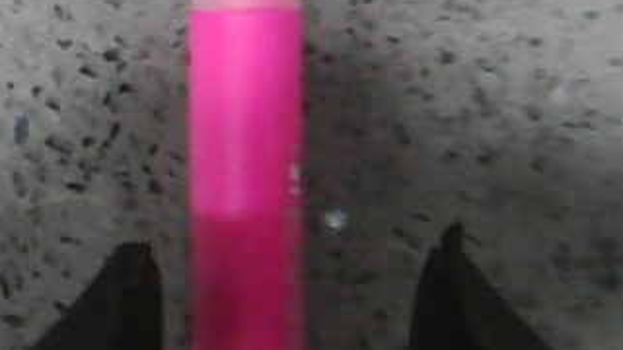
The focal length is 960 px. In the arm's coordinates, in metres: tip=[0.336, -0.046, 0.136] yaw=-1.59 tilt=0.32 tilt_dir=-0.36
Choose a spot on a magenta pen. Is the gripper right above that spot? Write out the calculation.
Magenta pen: at (246, 201)
Where the gripper would land: (290, 311)
Gap right in the image ≈ -0.006 m
Gap up in the image ≈ 0.014 m
Image right, in the arm's axes = (cos(yaw), sin(yaw)) = (cos(-1.59), sin(-1.59)) = (-0.019, -1.000)
Image up, in the arm's axes = (-sin(yaw), cos(yaw)) = (1.000, -0.019)
Move = gap right * image right + gap up * image up = -0.006 * (-0.019, -1.000) + 0.014 * (1.000, -0.019) = (0.014, 0.006) m
Goal = tip + move = (0.336, -0.046) + (0.014, 0.006) = (0.350, -0.040) m
Distance to move = sqrt(0.014^2 + 0.006^2) = 0.015 m
Lined up (within 0.02 m)? 0.015 < 0.02, so yes
